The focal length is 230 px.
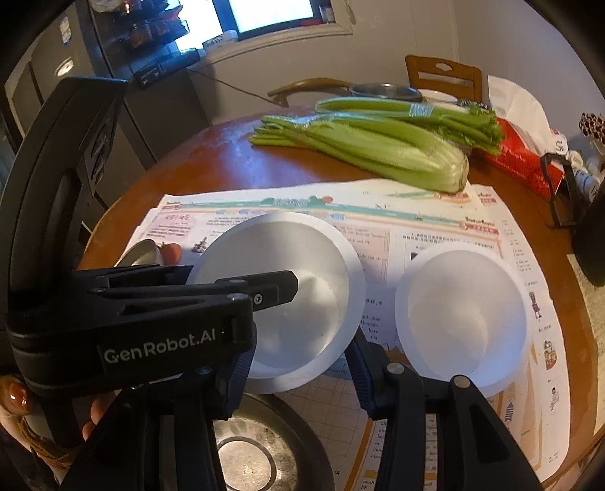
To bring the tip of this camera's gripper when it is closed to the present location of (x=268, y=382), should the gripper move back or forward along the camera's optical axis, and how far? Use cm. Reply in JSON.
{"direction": "back", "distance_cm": 3.3}

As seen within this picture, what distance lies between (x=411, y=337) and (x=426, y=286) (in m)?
0.05

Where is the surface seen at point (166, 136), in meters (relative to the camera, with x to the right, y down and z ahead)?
(-0.631, -0.608, 0.845)

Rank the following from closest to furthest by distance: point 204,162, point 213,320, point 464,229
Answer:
point 213,320
point 464,229
point 204,162

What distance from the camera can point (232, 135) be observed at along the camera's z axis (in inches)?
19.97

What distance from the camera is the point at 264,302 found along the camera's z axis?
112 mm

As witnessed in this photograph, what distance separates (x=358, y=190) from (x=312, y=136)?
0.427 ft

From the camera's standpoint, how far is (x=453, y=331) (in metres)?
0.15

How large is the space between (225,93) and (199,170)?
3.416 ft

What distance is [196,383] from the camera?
0.07 metres

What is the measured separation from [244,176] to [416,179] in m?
0.26

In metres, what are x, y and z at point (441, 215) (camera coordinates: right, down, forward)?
(0.161, -0.056, 0.226)

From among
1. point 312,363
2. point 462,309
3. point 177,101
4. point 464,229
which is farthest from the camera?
point 177,101

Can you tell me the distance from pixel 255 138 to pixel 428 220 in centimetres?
36.9

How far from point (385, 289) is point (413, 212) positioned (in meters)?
0.11

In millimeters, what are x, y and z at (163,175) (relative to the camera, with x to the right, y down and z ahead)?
(-328, -213, 459)

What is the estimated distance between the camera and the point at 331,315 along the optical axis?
0.14 m

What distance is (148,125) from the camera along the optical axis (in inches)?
28.02

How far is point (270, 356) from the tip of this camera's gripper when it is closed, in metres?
0.03

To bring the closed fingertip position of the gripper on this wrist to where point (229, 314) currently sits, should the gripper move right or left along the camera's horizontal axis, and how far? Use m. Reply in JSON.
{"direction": "left", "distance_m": 0.022}

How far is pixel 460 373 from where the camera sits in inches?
5.20

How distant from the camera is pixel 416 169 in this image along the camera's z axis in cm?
24.0

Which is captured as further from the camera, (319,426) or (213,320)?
(319,426)

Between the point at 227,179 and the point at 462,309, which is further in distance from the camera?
the point at 227,179

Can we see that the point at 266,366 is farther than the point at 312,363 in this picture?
Yes

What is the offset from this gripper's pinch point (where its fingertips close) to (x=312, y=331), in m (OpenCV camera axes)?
(0.007, 0.006, 0.013)

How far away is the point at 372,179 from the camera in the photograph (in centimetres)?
28.0
